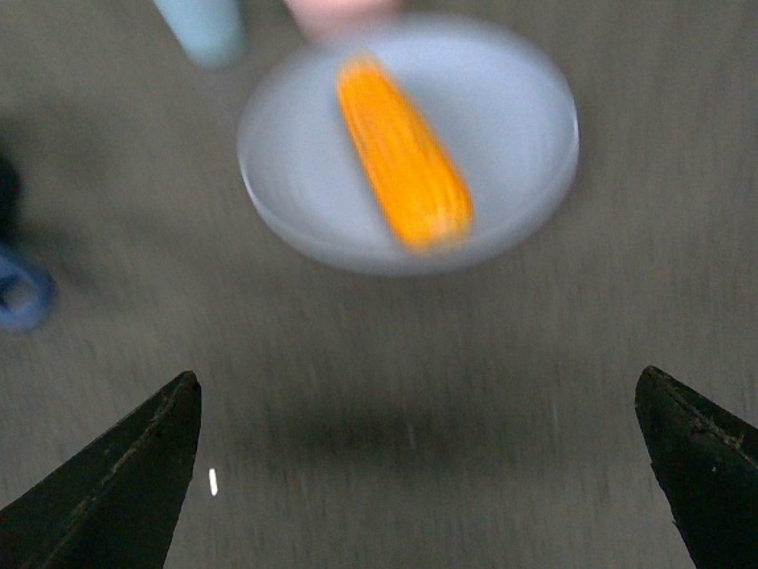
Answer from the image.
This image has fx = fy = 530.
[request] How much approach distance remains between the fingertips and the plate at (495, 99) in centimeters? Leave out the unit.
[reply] 32.6
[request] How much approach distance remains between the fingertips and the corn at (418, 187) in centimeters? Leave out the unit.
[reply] 21.3
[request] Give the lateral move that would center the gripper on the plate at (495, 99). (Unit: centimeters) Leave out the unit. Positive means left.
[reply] -8.2
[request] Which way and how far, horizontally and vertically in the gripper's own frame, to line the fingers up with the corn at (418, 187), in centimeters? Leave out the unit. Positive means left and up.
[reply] -1.8, -4.5
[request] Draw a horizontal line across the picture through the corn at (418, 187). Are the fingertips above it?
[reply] no
